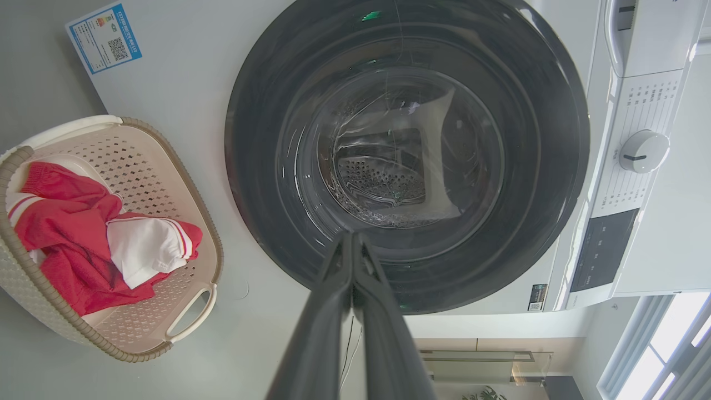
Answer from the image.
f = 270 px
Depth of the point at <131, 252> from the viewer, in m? 0.329
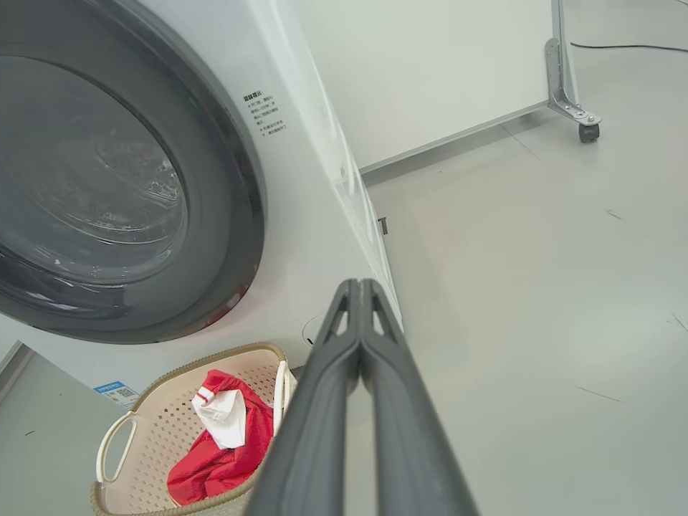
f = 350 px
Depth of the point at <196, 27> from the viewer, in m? 0.288
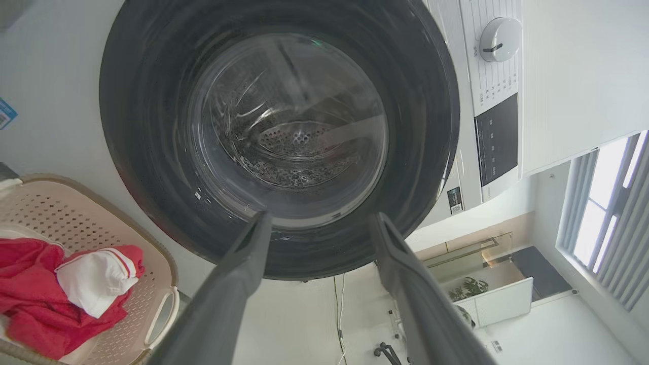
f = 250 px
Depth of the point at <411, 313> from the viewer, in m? 0.065
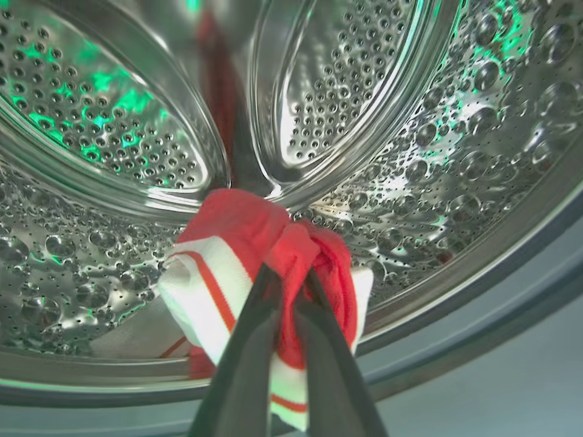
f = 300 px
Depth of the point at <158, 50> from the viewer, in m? 0.293
